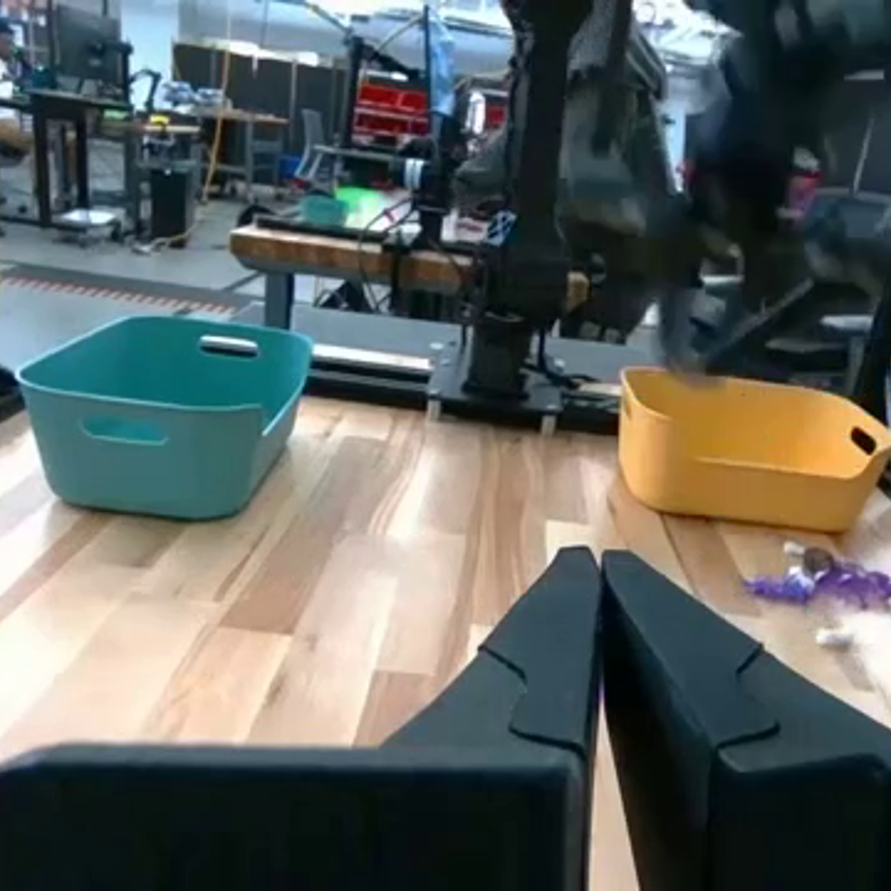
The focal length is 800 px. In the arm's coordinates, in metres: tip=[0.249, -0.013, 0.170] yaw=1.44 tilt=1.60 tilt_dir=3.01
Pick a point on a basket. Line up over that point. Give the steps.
Basket: at (117, 431)
Spot straight below the gripper: below the picture
Gap right in the picture ≈ -0.242 m
Gap up in the picture ≈ 0.351 m
Picture right, in the arm's axes = (cos(yaw), sin(yaw)) = (cos(1.44), sin(1.44)) = (0.130, 0.991)
Picture up, in the arm's axes = (-sin(yaw), cos(yaw)) = (-0.991, 0.130)
Move = gap right × picture right + gap up × picture up = -0.242 × (0.130, 0.991) + 0.351 × (-0.991, 0.130) = (-0.379, -0.194) m
New position = tip + move = (0.249, -0.013) + (-0.379, -0.194) = (-0.130, -0.207) m
Distance to move = √((-0.379)² + (-0.194)²) = 0.426 m
Already lined up (within 0.02 m)? 0.426 ≥ 0.02, so no
